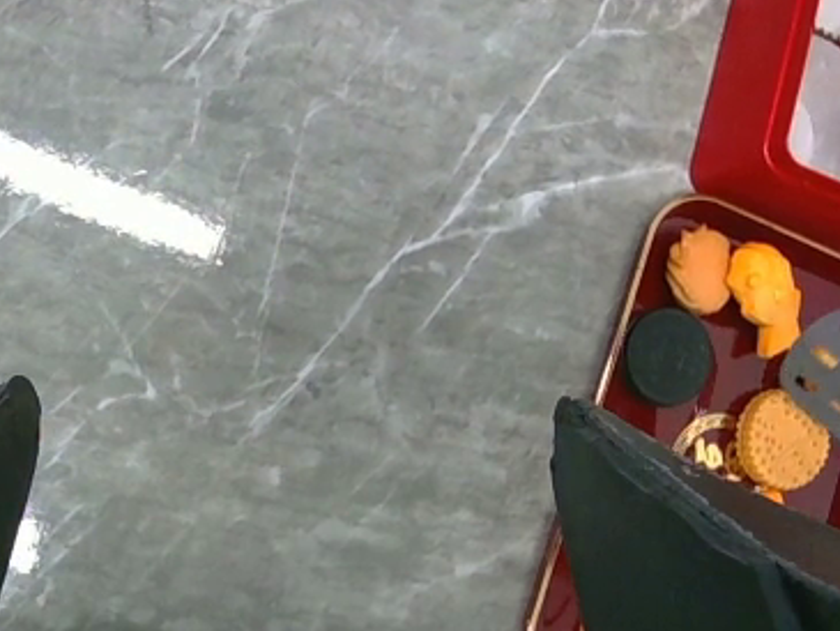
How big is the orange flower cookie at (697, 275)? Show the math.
Actual size ≈ 4.0 cm
Endpoints: (697, 229), (697, 314)
Apparent size = 314 - 229 = 85 px
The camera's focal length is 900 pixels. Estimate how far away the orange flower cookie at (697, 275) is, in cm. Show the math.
Depth = focal length · actual size / apparent size = 900 · 4.0 / 85 = 42.4 cm
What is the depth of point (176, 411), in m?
0.38
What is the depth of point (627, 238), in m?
0.43
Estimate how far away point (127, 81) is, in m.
0.39
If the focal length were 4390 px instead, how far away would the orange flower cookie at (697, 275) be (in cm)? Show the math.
Depth = focal length · actual size / apparent size = 4390 · 4.0 / 85 = 206.6 cm
